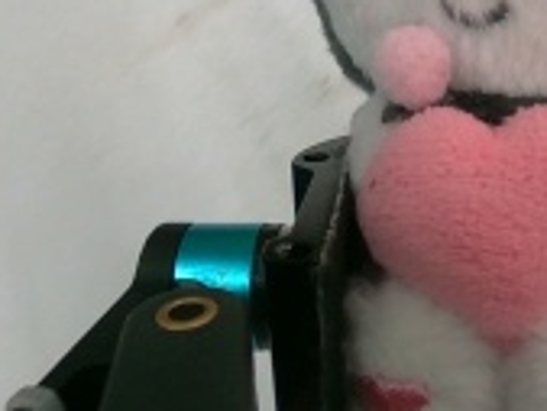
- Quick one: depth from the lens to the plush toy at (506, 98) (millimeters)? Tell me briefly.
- It's about 80 millimeters away.
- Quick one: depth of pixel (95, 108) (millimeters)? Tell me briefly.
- It's about 290 millimeters away.
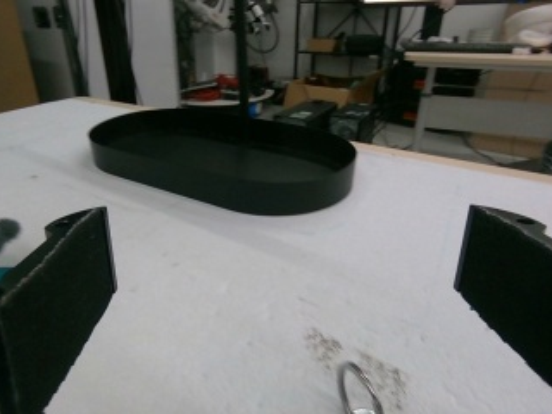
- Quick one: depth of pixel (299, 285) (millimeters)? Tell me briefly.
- It's about 227 millimeters away.
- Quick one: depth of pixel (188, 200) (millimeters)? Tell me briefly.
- It's about 319 millimeters away.
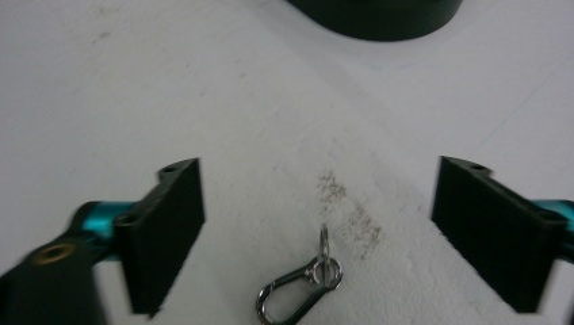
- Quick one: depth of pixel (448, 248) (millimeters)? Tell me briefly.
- It's about 158 millimeters away.
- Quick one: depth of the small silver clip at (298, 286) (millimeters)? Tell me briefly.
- It's about 152 millimeters away.
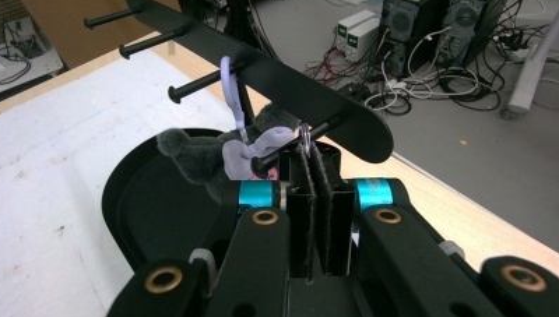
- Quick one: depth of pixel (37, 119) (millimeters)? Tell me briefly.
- It's about 458 millimeters away.
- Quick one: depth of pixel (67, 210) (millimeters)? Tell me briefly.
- It's about 337 millimeters away.
